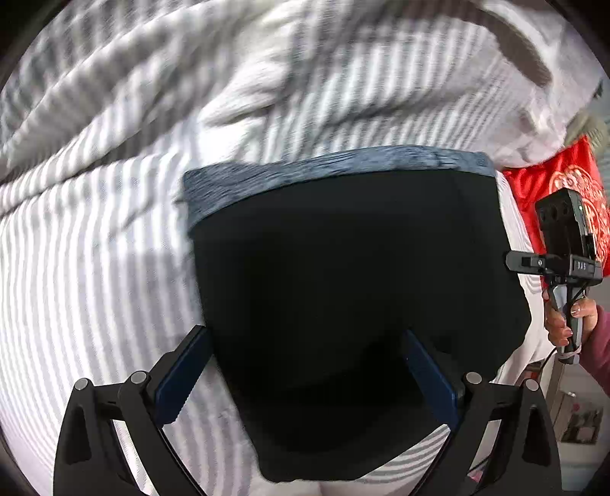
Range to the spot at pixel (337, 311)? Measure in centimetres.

Its depth is about 12.8 centimetres.

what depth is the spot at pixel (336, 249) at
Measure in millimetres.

Close to 133 millimetres.

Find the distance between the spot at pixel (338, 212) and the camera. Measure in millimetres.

Somewhere near 136 millimetres.

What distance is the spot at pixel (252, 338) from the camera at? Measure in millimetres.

Around 121 millimetres.

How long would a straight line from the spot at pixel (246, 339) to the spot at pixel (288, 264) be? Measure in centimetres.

Straight line: 4.8 centimetres.

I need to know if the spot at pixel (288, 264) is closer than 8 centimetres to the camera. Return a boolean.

false

